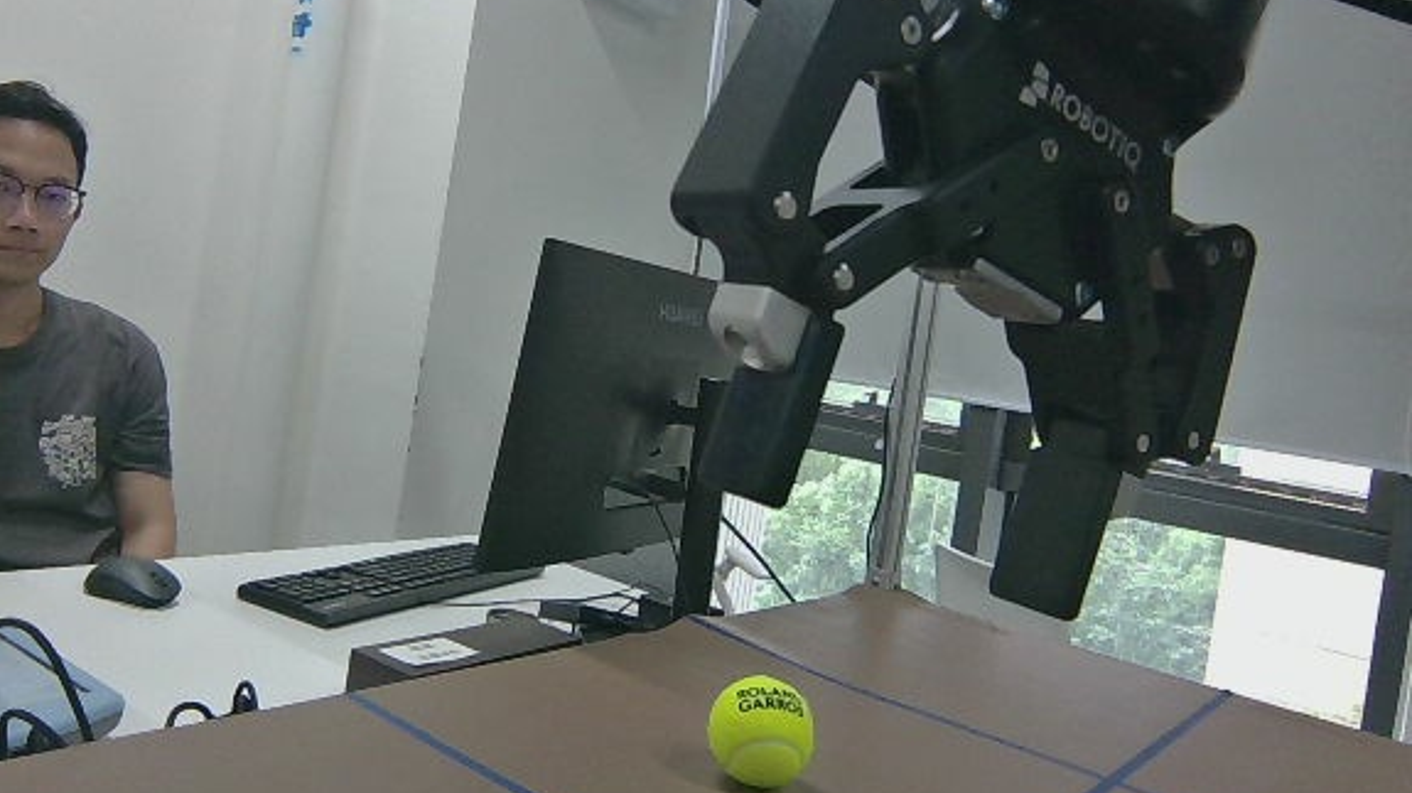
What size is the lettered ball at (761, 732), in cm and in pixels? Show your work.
True size ≈ 6.7 cm
Endpoints: (761, 676), (761, 786)
Size in pixels = 786 − 676 = 110 px
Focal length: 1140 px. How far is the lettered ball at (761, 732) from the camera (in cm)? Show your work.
Distance = focal length × true size / size in pixels = 1140 × 6.7 / 110 = 69.4 cm
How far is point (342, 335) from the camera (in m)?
2.610
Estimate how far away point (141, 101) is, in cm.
258.7
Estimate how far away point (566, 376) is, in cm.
110.2
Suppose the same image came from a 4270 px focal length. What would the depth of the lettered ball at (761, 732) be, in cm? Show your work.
Distance = focal length × true size / size in pixels = 4270 × 6.7 / 110 = 260.1 cm
